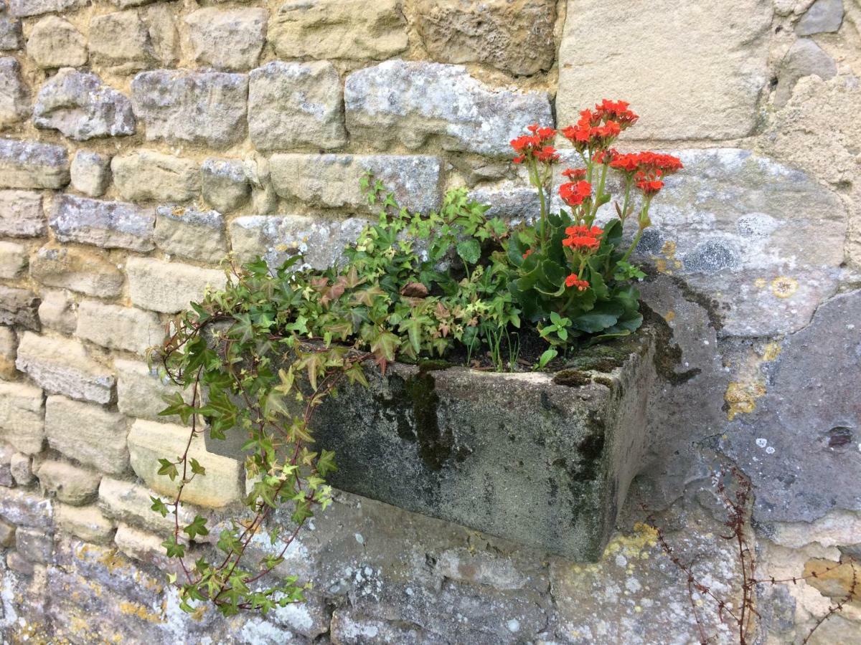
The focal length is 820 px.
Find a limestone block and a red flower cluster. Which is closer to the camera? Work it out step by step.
Limestone block: at (436, 108), depth ~ 103.1 cm
Red flower cluster: at (600, 125), depth ~ 89.2 cm
Compare the depths: 89.2 < 103.1
Closer: red flower cluster
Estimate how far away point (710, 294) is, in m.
0.942
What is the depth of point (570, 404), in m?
0.785
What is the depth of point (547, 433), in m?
0.801
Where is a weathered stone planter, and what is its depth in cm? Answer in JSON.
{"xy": [496, 446], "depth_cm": 83.8}
